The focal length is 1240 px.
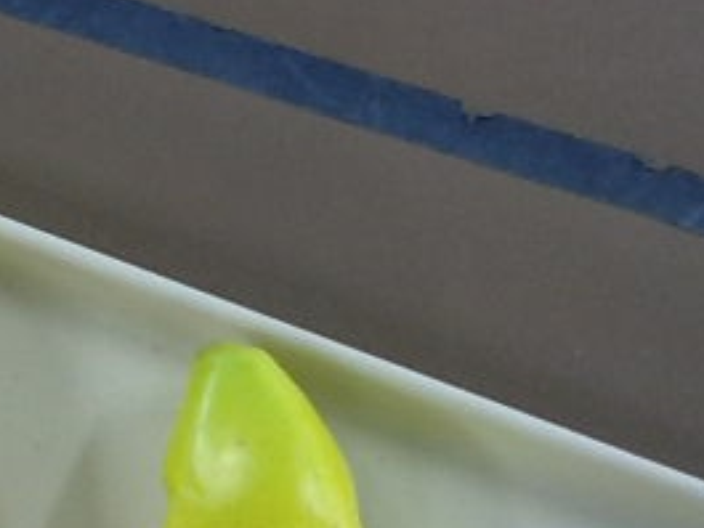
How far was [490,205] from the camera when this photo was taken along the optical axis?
0.704ft

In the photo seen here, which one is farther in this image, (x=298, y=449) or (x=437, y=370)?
(x=437, y=370)

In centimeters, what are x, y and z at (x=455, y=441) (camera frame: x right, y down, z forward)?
(1.7, 2.9, 20.6)

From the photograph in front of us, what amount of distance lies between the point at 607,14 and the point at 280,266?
0.239 feet

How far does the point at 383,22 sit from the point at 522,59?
2.5cm

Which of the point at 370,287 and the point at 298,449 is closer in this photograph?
the point at 298,449

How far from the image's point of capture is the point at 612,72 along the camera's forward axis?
21.9 centimetres

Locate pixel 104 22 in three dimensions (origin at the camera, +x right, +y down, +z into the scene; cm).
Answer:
(-4.4, -4.3, 21.4)

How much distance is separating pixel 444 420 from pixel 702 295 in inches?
1.95

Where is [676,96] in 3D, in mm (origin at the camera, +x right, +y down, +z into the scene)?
(56, -29, 219)

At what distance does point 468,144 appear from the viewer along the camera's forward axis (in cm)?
21.6

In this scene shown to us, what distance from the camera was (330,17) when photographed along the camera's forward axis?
217 millimetres

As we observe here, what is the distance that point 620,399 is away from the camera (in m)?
0.212

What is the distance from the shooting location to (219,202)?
0.211m

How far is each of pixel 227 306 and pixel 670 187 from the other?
7.9 cm

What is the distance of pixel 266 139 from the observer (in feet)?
0.700

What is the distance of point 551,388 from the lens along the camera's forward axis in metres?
0.211

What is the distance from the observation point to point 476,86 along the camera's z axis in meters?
0.217

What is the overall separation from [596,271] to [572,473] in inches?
1.35

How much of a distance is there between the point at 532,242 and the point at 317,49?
5.0cm
